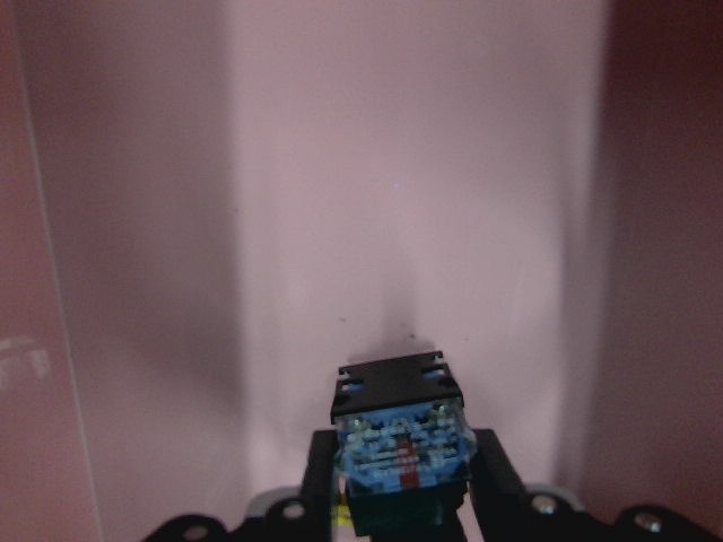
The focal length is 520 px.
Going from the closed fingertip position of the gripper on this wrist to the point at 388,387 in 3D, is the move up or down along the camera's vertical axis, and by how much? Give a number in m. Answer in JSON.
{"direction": "up", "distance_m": 0.026}

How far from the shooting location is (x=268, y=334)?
15.8 centimetres

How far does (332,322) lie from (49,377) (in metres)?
0.084

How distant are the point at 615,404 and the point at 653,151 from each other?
0.252 feet

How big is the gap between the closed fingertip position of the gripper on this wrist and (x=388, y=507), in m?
0.026

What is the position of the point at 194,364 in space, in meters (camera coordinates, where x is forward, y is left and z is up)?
(0.160, 0.051, -0.028)

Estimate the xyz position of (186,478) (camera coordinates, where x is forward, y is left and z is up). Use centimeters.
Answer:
(17.1, 5.7, -6.7)

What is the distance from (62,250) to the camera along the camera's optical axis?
5.88 inches

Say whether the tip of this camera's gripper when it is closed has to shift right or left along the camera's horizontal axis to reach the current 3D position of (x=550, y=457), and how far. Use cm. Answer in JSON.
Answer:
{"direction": "right", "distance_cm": 4.8}

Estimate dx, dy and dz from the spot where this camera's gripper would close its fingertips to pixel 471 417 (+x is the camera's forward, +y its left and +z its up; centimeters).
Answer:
(0.5, -2.2, 1.2)

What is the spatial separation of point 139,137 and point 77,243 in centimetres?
3.6

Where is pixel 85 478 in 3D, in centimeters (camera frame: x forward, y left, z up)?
(17.0, 9.0, -6.7)

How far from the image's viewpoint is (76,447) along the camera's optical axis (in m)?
0.165

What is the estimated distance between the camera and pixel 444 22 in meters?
0.133

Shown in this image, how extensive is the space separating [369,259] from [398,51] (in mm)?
56

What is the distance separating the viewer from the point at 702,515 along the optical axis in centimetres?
17.4

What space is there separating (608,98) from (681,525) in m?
0.102

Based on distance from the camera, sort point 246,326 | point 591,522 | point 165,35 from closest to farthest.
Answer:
point 591,522 < point 165,35 < point 246,326

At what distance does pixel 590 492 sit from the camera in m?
0.172

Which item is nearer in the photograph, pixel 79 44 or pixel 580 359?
pixel 79 44

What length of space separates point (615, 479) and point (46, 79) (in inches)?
8.10

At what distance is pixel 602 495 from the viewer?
172 mm

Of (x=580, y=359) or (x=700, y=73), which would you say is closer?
(x=700, y=73)

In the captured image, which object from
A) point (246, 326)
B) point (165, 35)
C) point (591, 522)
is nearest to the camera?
point (591, 522)

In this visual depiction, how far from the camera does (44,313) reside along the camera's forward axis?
149 millimetres

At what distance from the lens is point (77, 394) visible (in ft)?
0.533
